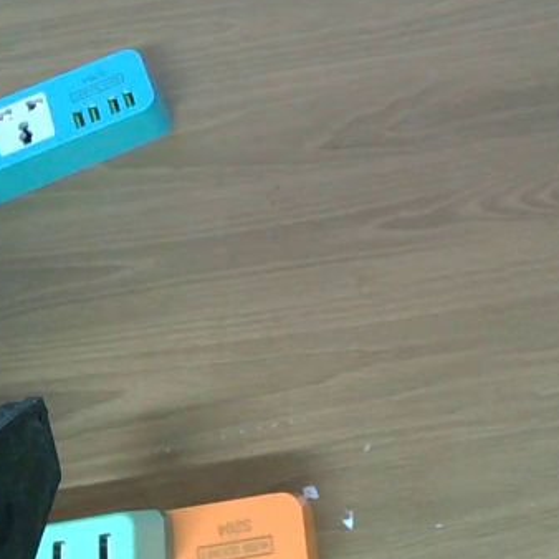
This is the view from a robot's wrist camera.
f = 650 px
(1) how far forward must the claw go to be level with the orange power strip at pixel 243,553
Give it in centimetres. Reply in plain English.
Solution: Projected onto the approach axis, the distance from the fingertips to the orange power strip at pixel 243,553 comes to 11.2cm.
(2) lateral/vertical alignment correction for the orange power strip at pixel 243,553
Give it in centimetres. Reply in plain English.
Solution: Aiming the tool tip at the orange power strip at pixel 243,553 without moving forward requires 4.5cm left and 17.9cm down.
